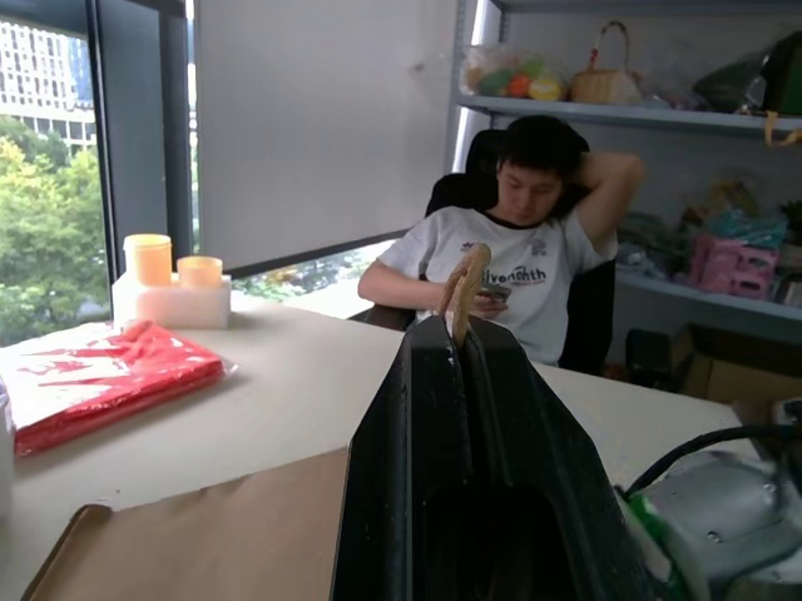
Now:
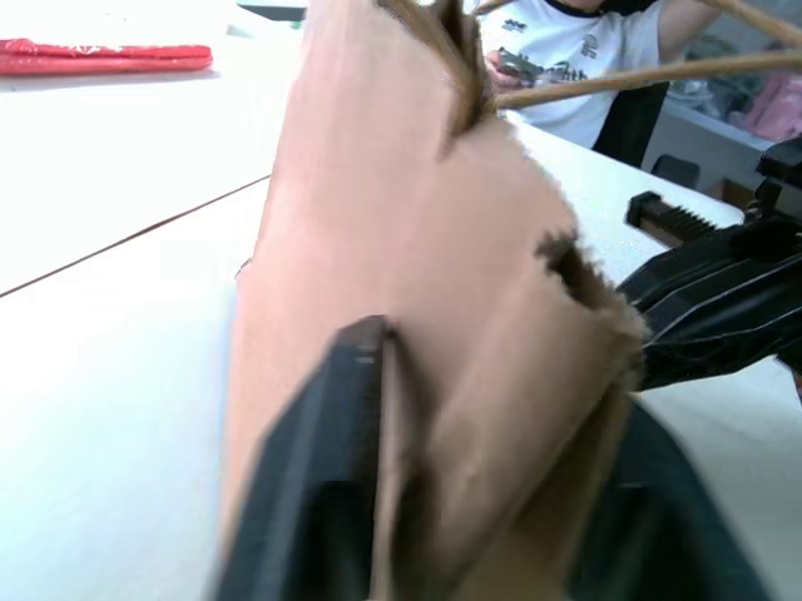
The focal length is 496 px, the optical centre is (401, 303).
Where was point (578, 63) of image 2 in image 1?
[532, 263]
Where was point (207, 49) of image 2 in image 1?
[218, 363]
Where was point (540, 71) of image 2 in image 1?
[503, 280]
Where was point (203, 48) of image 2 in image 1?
[214, 363]
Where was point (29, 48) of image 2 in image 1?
[60, 421]
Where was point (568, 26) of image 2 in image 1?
[516, 239]
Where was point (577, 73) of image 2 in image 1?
[534, 272]
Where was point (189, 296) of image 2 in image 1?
out of view
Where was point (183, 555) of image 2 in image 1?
out of view
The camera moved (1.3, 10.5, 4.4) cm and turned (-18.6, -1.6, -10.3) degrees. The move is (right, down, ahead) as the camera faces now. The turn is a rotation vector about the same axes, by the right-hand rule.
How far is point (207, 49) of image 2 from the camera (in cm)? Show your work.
Match in image 1: (218, 363)
Lens distortion: small
With the camera's turn undone = (218, 363) rotated by (18.6, 1.6, 10.3) degrees = (236, 168)
Shift in y = 168 − 49 = 119 px
Pixels from centre = 168 − 303 = -135 px
Depth = (focal length × move down − pixels from centre × move ahead) ÷ shift = (496 × 10.5 − (-135) × 4.4) ÷ 119 = (5208 − (-594)) ÷ 119 = 5802 ÷ 119 = 48.8 cm
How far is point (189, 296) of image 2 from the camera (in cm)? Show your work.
Match in image 1: out of view, so can't triangulate
Depth by eye ≈ 24.0 cm
